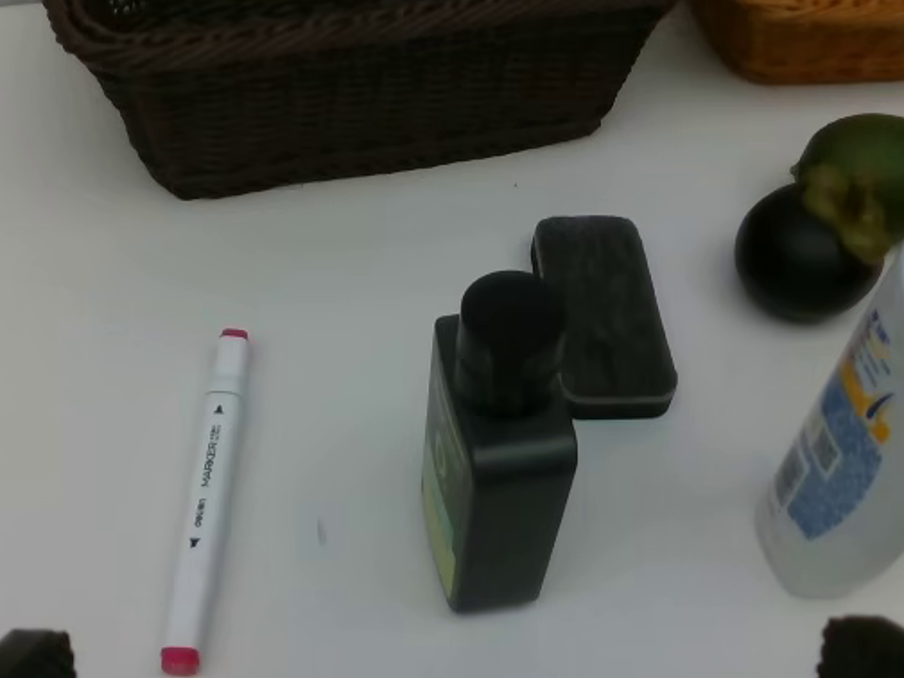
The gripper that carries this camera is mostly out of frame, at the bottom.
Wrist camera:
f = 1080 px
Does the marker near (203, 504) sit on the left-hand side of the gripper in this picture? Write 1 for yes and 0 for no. 1
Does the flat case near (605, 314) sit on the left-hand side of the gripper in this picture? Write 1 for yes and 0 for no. 0
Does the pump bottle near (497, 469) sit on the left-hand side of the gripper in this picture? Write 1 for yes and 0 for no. 0
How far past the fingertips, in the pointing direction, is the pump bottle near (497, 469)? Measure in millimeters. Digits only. 187
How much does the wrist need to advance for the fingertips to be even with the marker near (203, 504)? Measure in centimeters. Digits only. 26
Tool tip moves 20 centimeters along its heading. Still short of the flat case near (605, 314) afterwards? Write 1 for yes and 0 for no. 1
